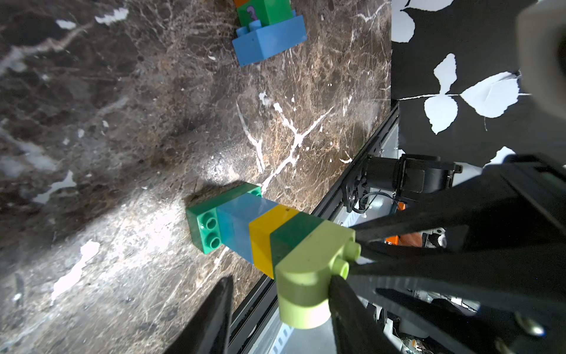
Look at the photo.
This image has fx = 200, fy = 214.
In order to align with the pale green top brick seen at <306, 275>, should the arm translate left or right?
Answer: right
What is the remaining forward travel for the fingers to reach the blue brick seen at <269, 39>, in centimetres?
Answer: 12.0
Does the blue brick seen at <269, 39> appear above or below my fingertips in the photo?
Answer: above
